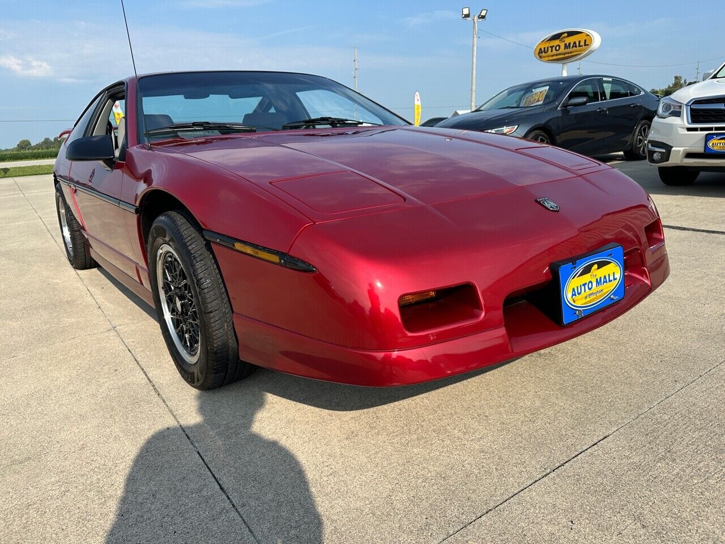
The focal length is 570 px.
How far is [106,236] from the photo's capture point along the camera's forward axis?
3041mm

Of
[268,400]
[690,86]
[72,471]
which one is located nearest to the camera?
[72,471]

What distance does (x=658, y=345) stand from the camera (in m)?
2.37

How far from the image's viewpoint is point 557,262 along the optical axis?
1.77 m

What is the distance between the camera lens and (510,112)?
726 centimetres

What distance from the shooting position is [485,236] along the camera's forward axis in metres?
1.71

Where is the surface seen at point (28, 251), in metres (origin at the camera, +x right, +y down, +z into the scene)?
(-2.95, -0.18, 5.05)

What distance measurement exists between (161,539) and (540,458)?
107 cm

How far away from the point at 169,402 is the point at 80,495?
544 millimetres

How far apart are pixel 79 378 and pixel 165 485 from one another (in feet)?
3.25

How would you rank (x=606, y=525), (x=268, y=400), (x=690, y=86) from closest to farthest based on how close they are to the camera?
1. (x=606, y=525)
2. (x=268, y=400)
3. (x=690, y=86)

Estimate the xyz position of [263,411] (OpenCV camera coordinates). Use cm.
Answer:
(-36, 50, 206)

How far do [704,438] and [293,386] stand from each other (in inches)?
54.8

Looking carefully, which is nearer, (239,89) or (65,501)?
(65,501)

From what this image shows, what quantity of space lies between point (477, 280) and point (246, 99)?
6.12 ft

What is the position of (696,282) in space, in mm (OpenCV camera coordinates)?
(1796, 56, 3076)

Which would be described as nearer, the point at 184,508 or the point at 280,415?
the point at 184,508

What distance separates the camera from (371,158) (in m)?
2.21

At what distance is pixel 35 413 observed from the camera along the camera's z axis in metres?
2.16

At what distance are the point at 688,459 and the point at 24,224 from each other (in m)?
6.98

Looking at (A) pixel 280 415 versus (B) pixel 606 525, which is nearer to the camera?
(B) pixel 606 525

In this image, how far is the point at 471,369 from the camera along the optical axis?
1619 millimetres

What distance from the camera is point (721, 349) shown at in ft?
7.48
